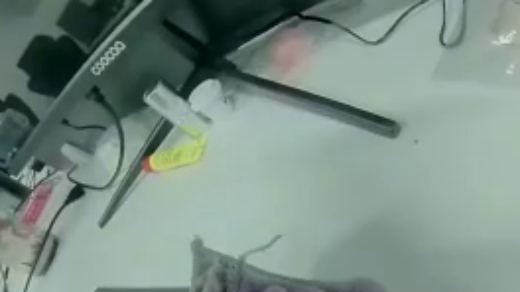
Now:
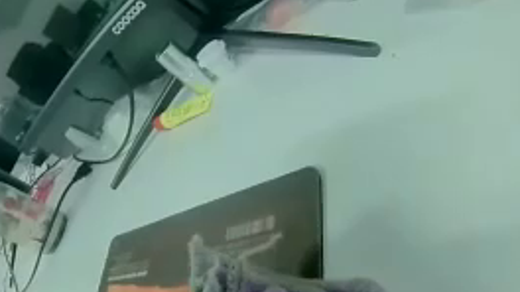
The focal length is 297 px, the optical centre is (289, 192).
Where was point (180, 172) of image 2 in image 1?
[164, 234]
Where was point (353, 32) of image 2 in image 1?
[367, 97]
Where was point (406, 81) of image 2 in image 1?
[429, 189]
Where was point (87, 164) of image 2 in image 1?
[80, 187]
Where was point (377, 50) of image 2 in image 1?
[394, 129]
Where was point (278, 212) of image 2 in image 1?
out of view
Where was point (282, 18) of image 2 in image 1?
[288, 59]
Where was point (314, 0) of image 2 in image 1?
[325, 41]
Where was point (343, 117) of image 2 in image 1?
[346, 222]
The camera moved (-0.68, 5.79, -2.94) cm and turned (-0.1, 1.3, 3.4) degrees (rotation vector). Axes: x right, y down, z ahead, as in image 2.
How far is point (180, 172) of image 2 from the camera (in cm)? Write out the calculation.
In image 1: (164, 234)
Lens distortion: too large to triangulate
Depth by eye ≈ 25.7 cm
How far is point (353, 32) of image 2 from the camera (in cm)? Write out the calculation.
In image 1: (367, 97)
Lens distortion: too large to triangulate
Depth by eye ≈ 20.7 cm
